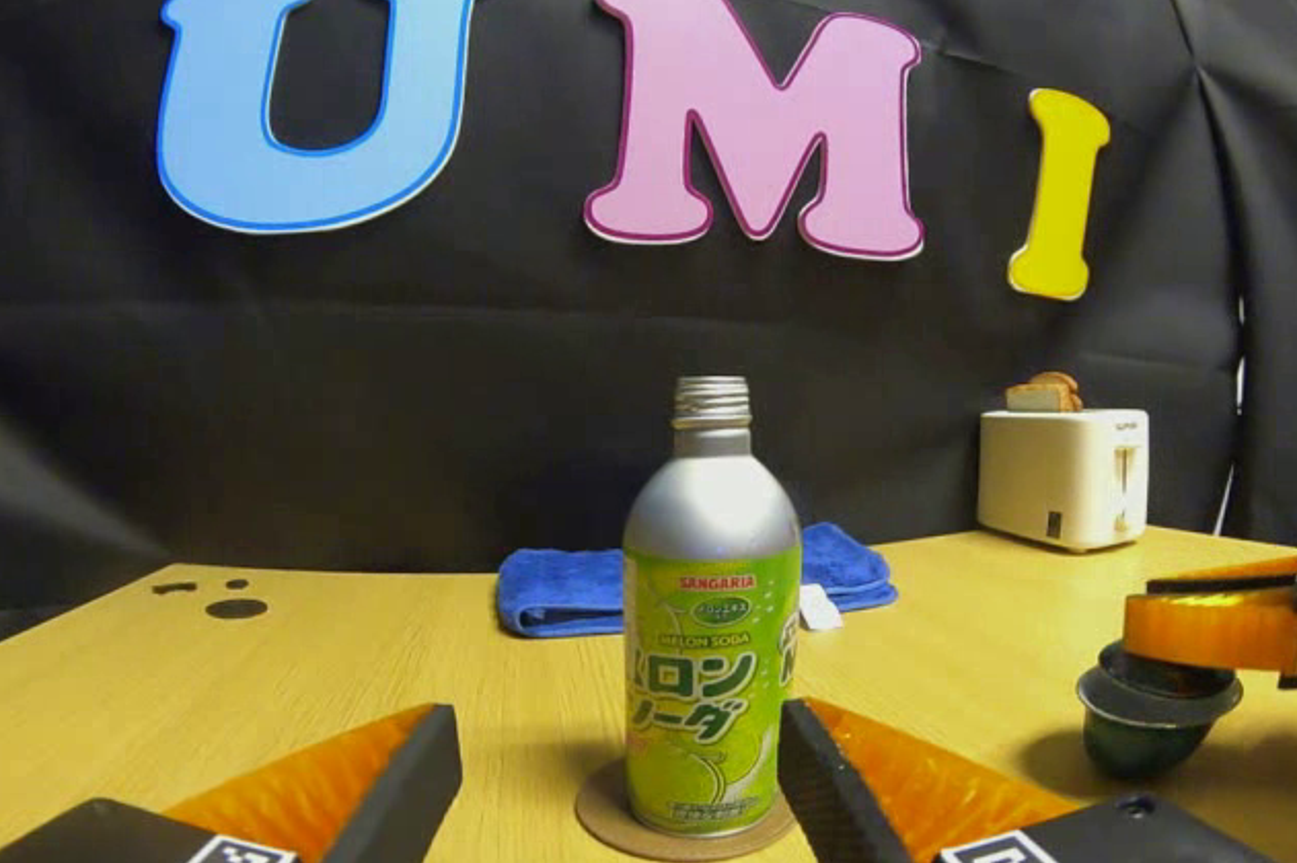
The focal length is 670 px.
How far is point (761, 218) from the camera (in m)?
0.550
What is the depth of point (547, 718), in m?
0.316
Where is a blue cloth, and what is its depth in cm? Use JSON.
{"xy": [560, 586], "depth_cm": 49.6}
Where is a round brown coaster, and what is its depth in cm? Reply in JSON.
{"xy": [623, 833], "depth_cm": 20.3}
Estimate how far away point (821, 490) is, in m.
0.637
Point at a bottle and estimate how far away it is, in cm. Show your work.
Pixel: (714, 529)
Edges: (623, 606), (796, 606)
Size in the image = 796 - 623 = 173 px
Real size: about 5.4 cm
Distance = focal length * real size / size in the image = 670 * 5.4 / 173 = 20.9 cm
